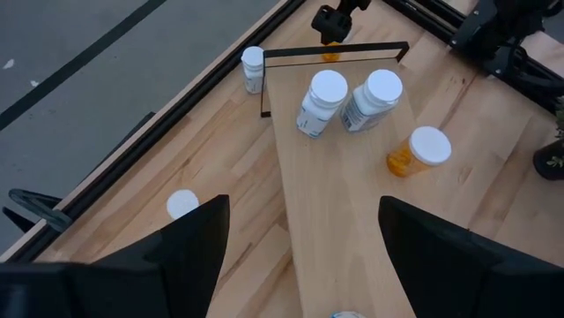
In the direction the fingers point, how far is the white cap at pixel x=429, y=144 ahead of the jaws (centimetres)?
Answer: Estimated 19.7 centimetres.
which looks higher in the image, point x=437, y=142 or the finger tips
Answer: Point x=437, y=142 is higher in the image.
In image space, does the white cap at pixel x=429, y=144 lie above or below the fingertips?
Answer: In the frame, the white cap at pixel x=429, y=144 is above the fingertips.
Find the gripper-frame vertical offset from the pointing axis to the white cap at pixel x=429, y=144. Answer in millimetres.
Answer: The TCP, moving up or down in the tool frame to center on the white cap at pixel x=429, y=144, needs to go 31 millimetres down.
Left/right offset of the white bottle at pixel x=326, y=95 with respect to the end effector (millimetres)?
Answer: Maybe 33 millimetres to the right.
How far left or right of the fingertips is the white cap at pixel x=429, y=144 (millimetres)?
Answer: For the white cap at pixel x=429, y=144: 145 millimetres to the right.
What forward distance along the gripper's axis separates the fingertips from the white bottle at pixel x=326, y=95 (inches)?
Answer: Roughly 8.1 inches ahead of the tips.
